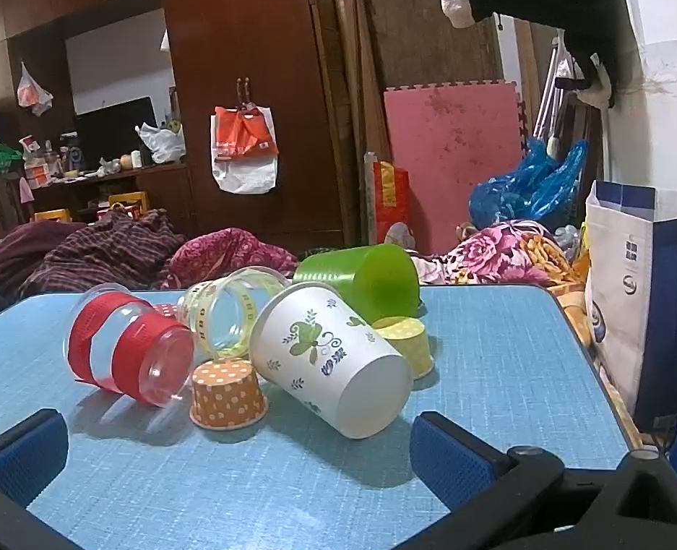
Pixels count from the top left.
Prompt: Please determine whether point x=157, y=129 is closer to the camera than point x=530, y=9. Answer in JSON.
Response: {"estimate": false}

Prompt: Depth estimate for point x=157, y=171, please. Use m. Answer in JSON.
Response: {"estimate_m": 2.84}

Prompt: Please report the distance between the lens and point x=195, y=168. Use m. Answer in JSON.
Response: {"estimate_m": 2.78}

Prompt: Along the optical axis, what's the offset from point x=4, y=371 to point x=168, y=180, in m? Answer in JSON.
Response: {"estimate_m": 2.44}

